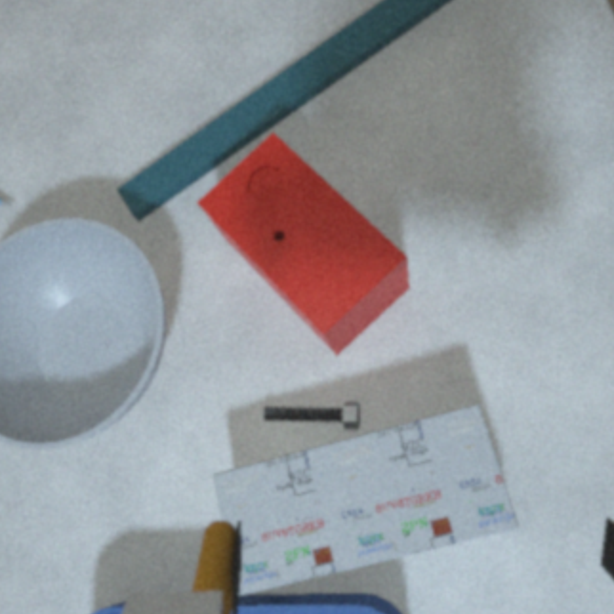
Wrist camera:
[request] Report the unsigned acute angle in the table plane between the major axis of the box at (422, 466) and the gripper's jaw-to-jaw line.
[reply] 13 deg
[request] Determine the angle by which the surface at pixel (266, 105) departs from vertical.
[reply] 89 deg
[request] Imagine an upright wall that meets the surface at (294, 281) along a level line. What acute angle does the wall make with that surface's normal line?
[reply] 0 deg
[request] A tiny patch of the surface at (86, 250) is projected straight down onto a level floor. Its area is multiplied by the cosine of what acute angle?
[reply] 61 deg
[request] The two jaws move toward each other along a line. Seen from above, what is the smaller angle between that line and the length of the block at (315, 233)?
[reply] 49 deg
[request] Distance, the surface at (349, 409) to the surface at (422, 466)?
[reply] 5.1cm
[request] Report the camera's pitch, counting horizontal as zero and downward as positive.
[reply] 71 deg
